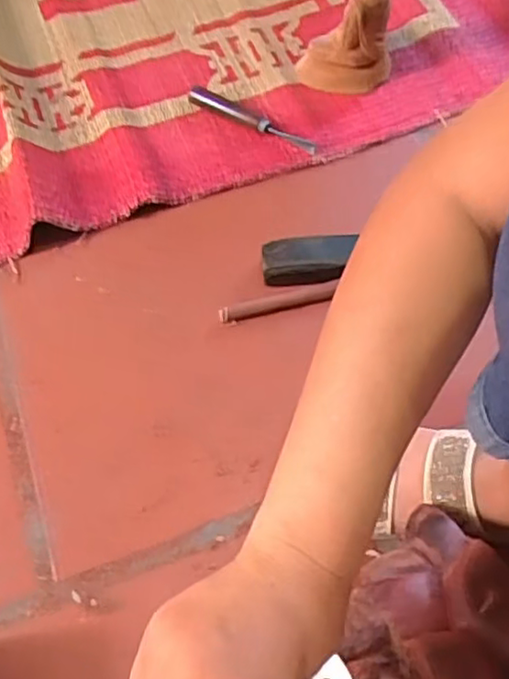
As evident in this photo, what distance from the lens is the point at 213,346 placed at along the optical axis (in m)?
0.60

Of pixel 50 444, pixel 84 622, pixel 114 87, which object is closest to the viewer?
pixel 84 622

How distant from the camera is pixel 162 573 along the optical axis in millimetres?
513

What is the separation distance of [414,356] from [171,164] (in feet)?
1.60

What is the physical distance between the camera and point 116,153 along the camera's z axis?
707 millimetres

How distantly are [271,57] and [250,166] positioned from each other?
0.18 meters

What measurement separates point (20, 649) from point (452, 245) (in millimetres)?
434

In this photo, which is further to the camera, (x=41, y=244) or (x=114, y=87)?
(x=114, y=87)

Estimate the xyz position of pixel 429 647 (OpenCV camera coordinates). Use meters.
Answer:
(0.094, 0.165, 0.350)

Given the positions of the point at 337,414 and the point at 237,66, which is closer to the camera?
the point at 337,414

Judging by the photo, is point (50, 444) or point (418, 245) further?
point (50, 444)

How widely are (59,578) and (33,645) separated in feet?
0.16

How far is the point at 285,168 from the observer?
28.02 inches

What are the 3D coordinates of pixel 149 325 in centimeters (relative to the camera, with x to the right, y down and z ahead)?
(-10.1, -1.4, 61.7)

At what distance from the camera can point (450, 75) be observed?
2.500 feet

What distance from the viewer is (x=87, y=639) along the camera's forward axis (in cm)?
49.7

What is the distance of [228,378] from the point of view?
1.926 ft

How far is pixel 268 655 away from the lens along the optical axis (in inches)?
9.73

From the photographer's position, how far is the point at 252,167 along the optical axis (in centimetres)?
69.9

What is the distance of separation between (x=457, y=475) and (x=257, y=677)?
26.9cm

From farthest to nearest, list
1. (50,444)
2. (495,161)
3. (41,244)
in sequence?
1. (41,244)
2. (50,444)
3. (495,161)

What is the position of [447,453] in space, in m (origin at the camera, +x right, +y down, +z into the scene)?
(0.143, 0.084, 0.477)

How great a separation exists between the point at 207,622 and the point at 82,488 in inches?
12.82
